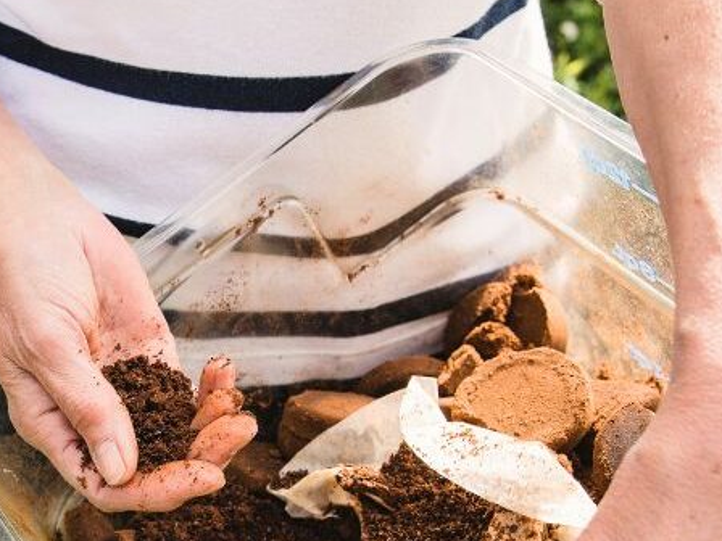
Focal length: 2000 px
Could you work out the distance between the paper coffee filter at (443, 454) and the spot at (398, 179) in inches? Reply in plain English. roughly 7.6 inches
How far apart, point to point, are the spot at (132, 475) and the spot at (492, 100) in inches? Reply in plain English. Estimated: 10.9 inches.
The spot at (150, 79) vs the paper coffee filter: is the first one farther from the camera? yes
In this picture, how far from the camera is the spot at (398, 179) in inches? Reply in plain English. About 38.0 inches from the camera.
Depth to the spot at (492, 100), please. [inches] Reply in plain English. Approximately 37.5 inches.
What's the distance to the spot at (132, 475) from the camera position in inches? Reply in plain English. The depth is 32.6 inches.
